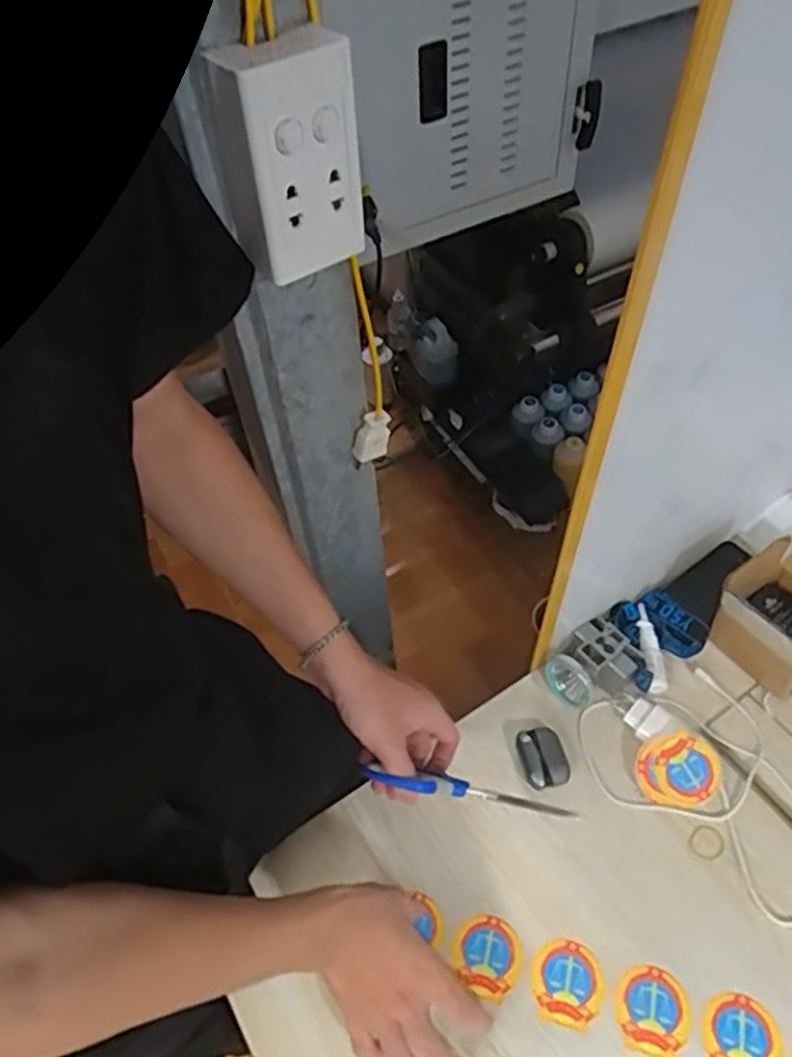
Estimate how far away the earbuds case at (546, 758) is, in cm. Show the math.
Opposite edges: (533, 727), (552, 788)
True size ≈ 6.5 cm
Size in the image = sqrt((552 - 533)^2 + (788 - 727)^2) = 64 px
Focal length ≈ 730 px
Distance = focal length * true size / size in the image = 730 * 6.5 / 64 = 74.1 cm
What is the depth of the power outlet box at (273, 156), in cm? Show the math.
Opposite edges: (279, 33), (310, 276)
True size ≈ 14.1 cm
Size in the image = sqrt((310 - 279)^2 + (276 - 33)^2) = 245 px
Distance = focal length * true size / size in the image = 730 * 14.1 / 245 = 42.0 cm
